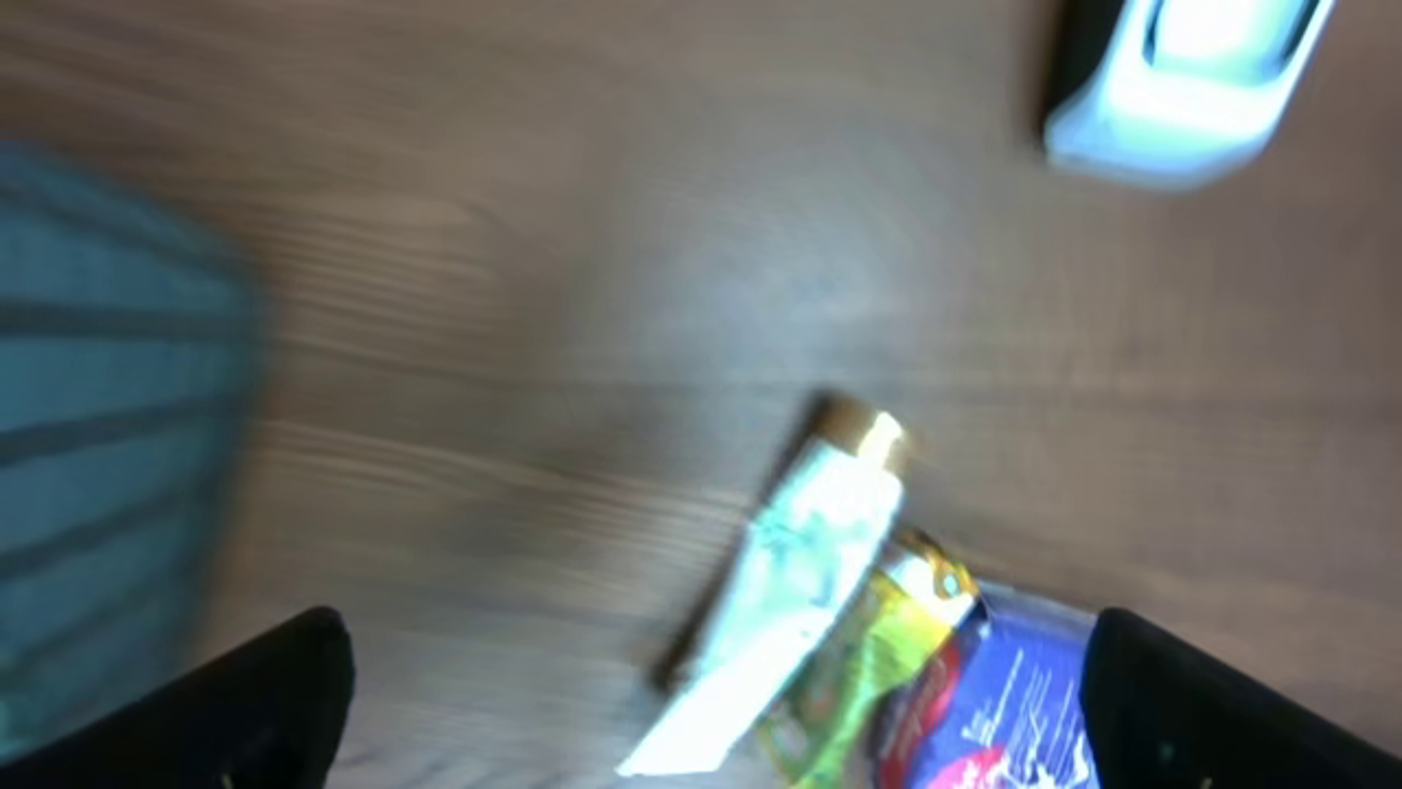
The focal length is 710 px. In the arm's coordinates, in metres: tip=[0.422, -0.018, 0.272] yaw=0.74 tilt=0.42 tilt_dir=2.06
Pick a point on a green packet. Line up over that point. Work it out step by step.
Green packet: at (916, 599)
Spot straight below the gripper: (643, 436)
Offset right in the image ≈ 0.127 m
Offset up in the image ≈ -0.071 m
Image right, in the arm's axes = (cos(yaw), sin(yaw)) = (cos(0.74), sin(0.74)) = (0.738, 0.674)
Image up, in the arm's axes = (-sin(yaw), cos(yaw)) = (-0.674, 0.738)
Move = offset right * image right + offset up * image up = 0.127 * (0.738, 0.674) + (-0.071) * (-0.674, 0.738) = (0.142, 0.033) m
Target = tip + move = (0.422, -0.018) + (0.142, 0.033) = (0.564, 0.015) m
Distance to move = sqrt(0.142^2 + 0.033^2) = 0.146 m
Already lined up (within 0.02 m)? 0.146 >= 0.02, so no
